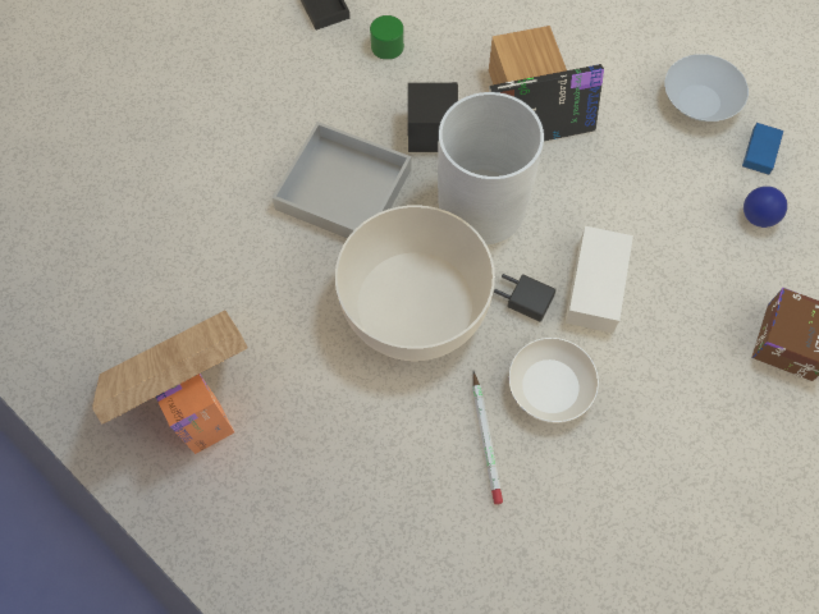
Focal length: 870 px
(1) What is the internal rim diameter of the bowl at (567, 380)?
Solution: 3 inches
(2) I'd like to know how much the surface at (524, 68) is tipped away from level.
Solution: 0°
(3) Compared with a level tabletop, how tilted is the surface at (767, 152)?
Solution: 0°
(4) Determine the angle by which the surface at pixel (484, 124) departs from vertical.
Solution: 0°
